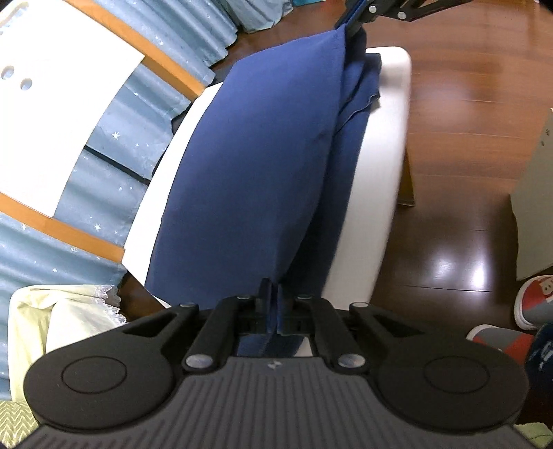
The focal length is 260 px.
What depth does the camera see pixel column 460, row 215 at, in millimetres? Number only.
545

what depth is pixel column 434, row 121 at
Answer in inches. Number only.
25.4

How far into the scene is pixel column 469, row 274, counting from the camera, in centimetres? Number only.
49.6

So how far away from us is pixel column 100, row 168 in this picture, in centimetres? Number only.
98.2

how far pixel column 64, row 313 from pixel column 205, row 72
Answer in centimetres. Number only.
147.4

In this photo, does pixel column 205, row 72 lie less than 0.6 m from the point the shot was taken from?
No

